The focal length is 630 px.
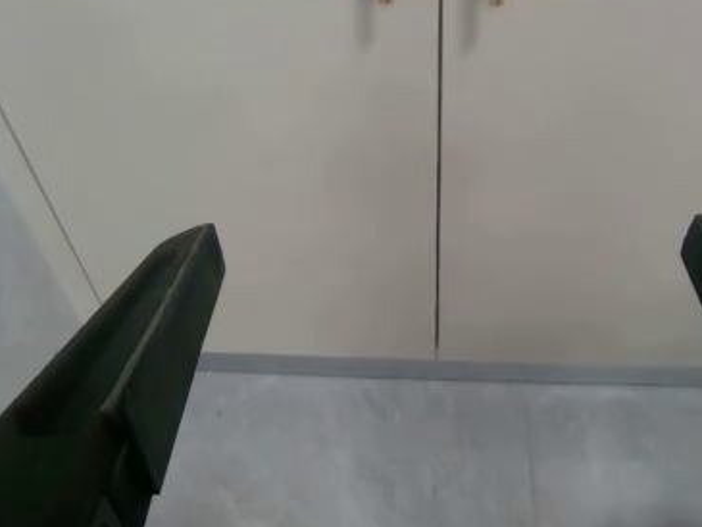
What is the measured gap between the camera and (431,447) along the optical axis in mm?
776

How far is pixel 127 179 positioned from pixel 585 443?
2.006 feet

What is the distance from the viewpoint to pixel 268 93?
1.740 feet

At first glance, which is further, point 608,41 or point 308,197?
point 308,197

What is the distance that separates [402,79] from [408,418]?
46.3cm

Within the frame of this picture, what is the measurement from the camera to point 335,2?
47.1 cm

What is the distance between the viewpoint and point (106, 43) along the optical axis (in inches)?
20.37

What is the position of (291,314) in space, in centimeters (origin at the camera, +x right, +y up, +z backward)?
(-6.8, -5.7, -71.9)

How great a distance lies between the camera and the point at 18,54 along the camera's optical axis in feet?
1.752

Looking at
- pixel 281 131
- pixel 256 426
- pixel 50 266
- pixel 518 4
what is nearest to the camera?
pixel 518 4

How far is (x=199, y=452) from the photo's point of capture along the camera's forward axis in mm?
794

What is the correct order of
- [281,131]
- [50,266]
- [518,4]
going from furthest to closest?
[50,266] → [281,131] → [518,4]

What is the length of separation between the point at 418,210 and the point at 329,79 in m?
0.153

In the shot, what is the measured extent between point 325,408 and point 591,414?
0.349m

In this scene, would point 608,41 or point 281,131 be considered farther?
point 281,131

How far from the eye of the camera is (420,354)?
2.454ft

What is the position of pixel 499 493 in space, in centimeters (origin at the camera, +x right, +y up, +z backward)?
(17.5, -27.3, -72.7)

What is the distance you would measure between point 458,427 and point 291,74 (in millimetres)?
496

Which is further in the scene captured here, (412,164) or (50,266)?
(50,266)

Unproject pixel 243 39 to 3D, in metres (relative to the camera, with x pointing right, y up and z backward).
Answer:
(-0.085, 0.177, -0.500)

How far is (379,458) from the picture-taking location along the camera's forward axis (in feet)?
2.531

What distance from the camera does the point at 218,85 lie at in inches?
20.89

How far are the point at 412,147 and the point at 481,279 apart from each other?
0.585ft
